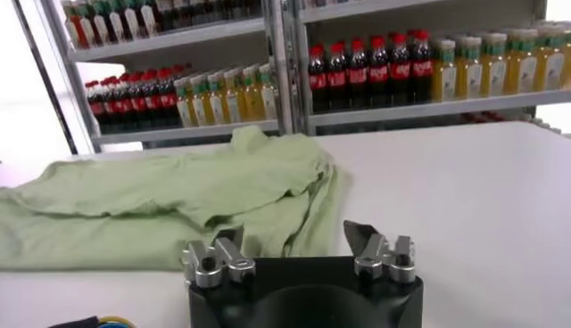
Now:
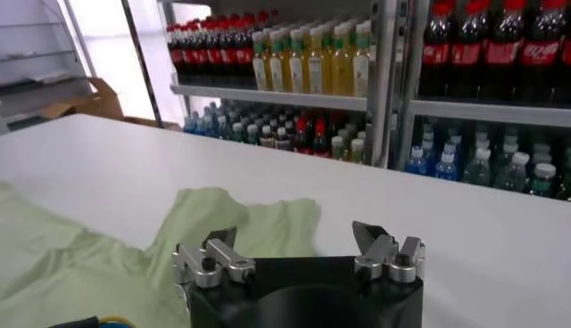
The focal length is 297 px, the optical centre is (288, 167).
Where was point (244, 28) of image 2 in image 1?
[166, 78]
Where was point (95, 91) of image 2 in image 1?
out of view
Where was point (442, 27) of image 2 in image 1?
[318, 62]
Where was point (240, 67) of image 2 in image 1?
[165, 110]
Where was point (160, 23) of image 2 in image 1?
[65, 85]
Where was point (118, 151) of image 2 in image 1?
[87, 168]
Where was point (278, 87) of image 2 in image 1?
[203, 122]
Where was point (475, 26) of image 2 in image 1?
[338, 61]
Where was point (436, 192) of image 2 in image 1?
[329, 139]
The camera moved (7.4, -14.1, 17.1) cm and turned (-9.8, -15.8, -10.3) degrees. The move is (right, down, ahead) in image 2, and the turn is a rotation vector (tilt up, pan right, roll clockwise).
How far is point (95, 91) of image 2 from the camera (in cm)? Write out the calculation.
Match in image 1: out of view, so can't triangulate
Depth ≈ 281.7 cm
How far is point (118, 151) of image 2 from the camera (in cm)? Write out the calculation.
Match in image 1: (87, 168)
Lens distortion: small
Corrected for the turn = (87, 168) rotated by (9.8, 15.8, 10.3) degrees = (194, 94)
Disparity in x = 194 - 118 = 76 px
Pixels from centre = 194 - 288 = -94 px
Depth = (focal length · move right - pixels from centre · move ahead) / disparity = (297 · 7.4 - (-94) · 17.1) / 76 = (2197.8 - (-1607.4)) / 76 = 3805.2 / 76 = 50.1 cm
